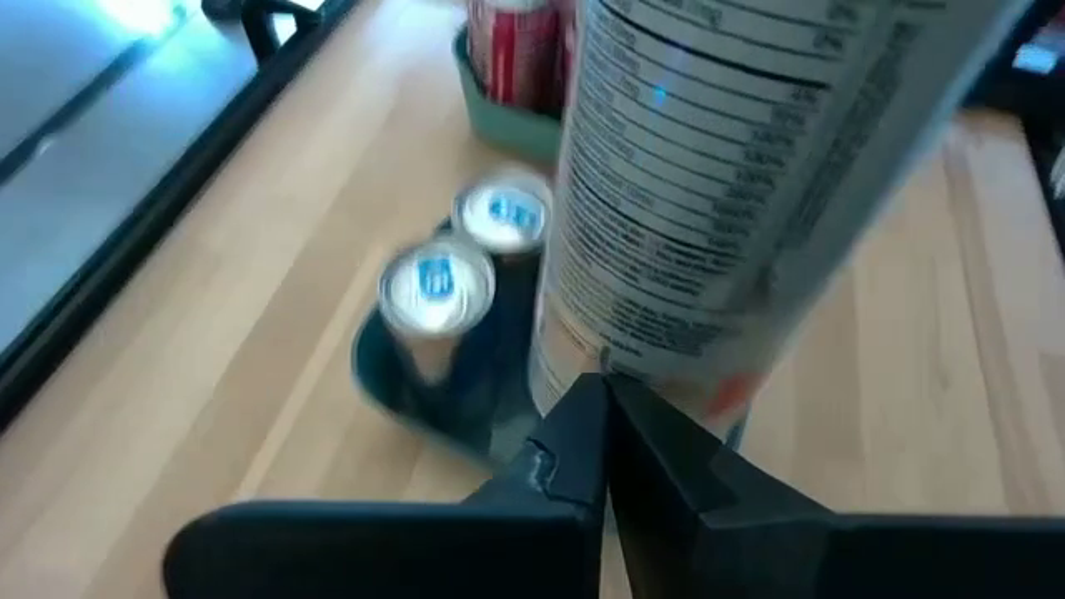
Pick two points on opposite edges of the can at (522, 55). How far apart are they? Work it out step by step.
True size ≈ 6.6 cm
Edge pixels: (470, 55), (554, 55)
Apparent size = 554 - 470 = 84 px
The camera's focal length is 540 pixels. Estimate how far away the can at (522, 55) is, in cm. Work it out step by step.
Depth = focal length * true size / apparent size = 540 * 6.6 / 84 = 42.4 cm
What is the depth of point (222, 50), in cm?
184.8
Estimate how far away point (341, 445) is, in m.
0.337
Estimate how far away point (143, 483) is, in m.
0.315
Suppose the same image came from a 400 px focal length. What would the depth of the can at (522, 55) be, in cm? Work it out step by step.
Depth = focal length * true size / apparent size = 400 * 6.6 / 84 = 31.4 cm
